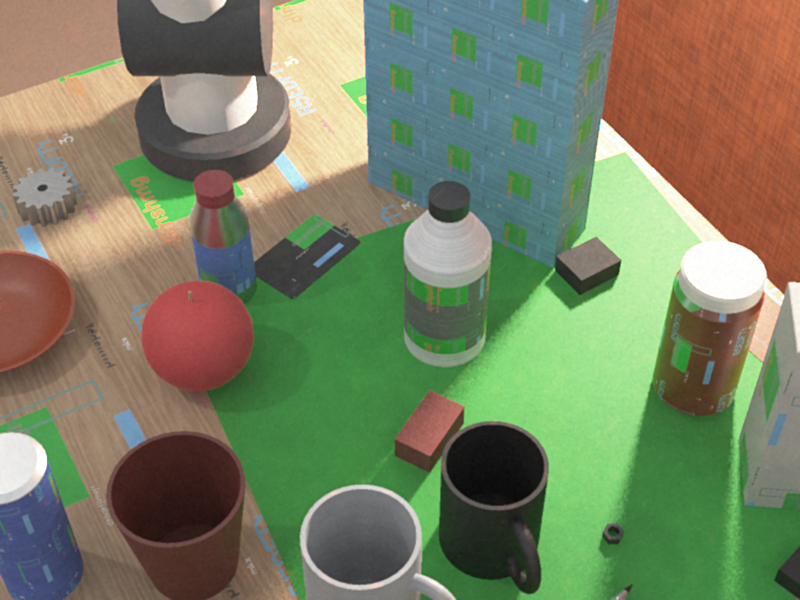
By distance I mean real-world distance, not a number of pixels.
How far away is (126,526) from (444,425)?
24.1cm

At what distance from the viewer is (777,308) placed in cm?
105.9

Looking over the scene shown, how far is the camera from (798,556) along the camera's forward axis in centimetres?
88.9

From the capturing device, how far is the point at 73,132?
3.969 feet

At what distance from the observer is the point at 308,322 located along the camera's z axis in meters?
1.05

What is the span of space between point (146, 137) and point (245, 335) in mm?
271

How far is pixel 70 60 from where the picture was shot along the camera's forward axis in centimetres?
246.1

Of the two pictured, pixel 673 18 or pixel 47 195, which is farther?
pixel 673 18

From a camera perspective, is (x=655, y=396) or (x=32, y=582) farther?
(x=655, y=396)

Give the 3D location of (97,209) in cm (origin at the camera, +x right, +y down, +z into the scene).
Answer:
(-26.4, -7.9, 114.1)

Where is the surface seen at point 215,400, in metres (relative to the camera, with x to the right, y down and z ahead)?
(-0.141, 0.077, 1.000)

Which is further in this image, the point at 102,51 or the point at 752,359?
the point at 102,51

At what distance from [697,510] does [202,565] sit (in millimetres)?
352

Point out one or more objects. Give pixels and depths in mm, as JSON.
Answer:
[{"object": "block", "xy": [588, 265], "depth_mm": 1068}, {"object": "bottle", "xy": [222, 235], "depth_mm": 1002}]

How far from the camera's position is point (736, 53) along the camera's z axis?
4.483 feet

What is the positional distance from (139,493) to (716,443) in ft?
1.38

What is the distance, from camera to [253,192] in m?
1.16

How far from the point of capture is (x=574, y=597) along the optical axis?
88.6cm
